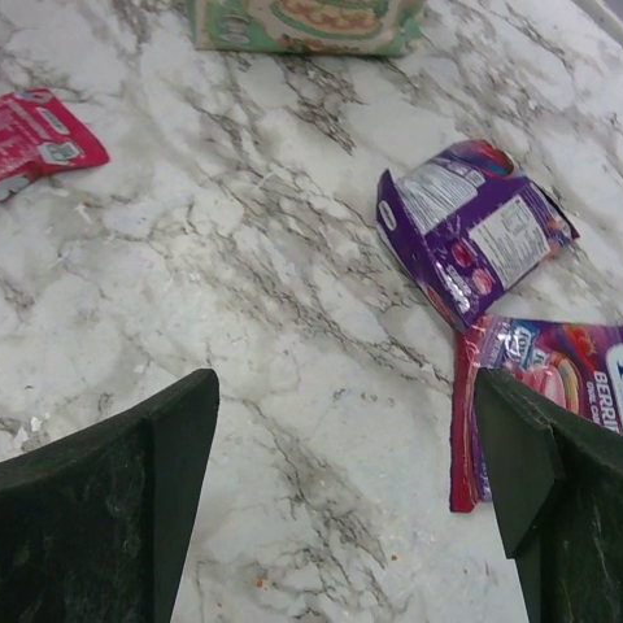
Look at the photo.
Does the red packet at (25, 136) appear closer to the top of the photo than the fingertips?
Yes.
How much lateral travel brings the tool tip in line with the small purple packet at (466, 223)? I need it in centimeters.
7.8 cm to the right to line up with the small purple packet at (466, 223).
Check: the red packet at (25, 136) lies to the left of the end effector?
yes
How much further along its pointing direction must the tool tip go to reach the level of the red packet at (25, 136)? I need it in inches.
About 10.0 in along the axis.
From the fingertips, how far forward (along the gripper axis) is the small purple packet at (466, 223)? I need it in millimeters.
Roughly 195 mm ahead of the tips.
